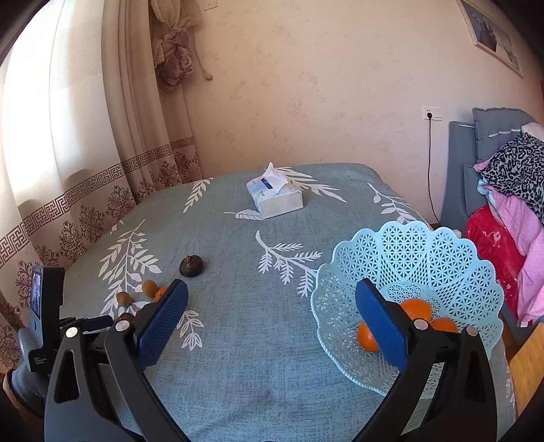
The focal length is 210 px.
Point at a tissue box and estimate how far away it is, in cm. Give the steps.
Location: (271, 204)
Endpoints: (254, 200), (296, 188)
Apparent size = sqrt((296 - 254)^2 + (200 - 188)^2) = 44 px
Physical size: about 9.0 cm
Depth = focal length * physical size / apparent size = 210 * 9.0 / 44 = 43.0 cm
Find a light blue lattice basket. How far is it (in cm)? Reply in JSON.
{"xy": [408, 260], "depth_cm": 22.7}
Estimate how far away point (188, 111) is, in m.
1.068
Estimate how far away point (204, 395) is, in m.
0.146
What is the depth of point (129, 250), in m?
0.403
